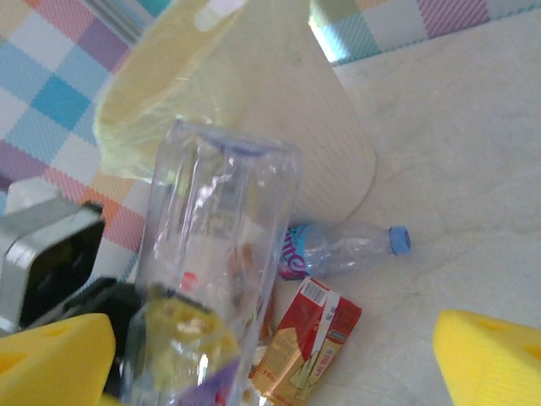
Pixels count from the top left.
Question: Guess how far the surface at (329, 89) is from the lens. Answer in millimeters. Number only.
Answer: 368

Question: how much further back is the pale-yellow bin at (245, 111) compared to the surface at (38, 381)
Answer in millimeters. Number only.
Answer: 237

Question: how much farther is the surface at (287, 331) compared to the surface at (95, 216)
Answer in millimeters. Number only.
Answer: 221

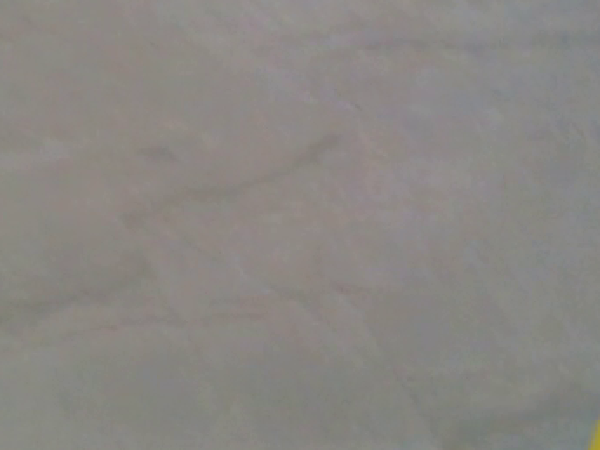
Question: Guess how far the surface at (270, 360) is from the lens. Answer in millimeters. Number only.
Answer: 233

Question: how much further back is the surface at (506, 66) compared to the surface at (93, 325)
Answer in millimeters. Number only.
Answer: 84

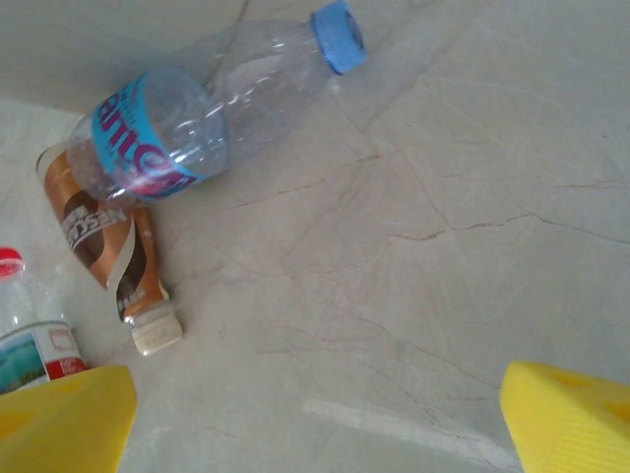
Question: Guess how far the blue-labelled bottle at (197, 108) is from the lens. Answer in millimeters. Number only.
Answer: 216

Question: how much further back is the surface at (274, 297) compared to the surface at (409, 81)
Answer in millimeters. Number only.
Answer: 42

